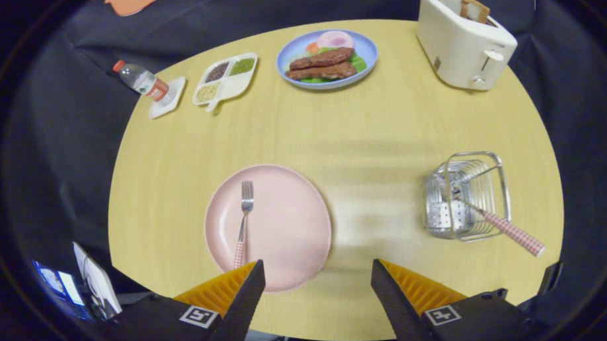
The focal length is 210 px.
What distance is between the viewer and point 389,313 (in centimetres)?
8.7

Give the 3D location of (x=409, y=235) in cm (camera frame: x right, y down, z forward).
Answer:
(14.6, 10.5, 25.6)

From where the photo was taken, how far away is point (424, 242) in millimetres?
247

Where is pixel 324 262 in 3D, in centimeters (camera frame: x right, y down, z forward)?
(2.4, 13.6, 24.9)

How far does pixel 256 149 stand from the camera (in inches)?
14.15

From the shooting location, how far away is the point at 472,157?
0.261m

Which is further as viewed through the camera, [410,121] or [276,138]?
[276,138]

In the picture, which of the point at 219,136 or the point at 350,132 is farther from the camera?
the point at 219,136

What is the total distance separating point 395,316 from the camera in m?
0.078

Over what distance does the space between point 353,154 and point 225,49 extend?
539 mm

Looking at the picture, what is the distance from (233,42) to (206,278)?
27.63 inches

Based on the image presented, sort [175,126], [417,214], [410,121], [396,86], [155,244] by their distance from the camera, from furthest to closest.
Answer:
1. [175,126]
2. [155,244]
3. [396,86]
4. [410,121]
5. [417,214]

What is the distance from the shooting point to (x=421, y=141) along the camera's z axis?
0.959 feet

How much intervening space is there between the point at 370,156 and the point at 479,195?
19.3cm

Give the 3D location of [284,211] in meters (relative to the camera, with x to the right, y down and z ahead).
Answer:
(-0.028, 0.068, 0.305)

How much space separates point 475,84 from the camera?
254 mm

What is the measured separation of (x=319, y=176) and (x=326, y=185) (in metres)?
0.019

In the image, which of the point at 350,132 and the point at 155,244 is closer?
the point at 350,132

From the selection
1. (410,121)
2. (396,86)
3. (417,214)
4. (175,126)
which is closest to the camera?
(417,214)

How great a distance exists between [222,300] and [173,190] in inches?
15.05

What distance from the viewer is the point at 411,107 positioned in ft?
1.027

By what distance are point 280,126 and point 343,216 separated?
0.661 feet

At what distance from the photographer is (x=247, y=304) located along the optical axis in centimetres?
9.3
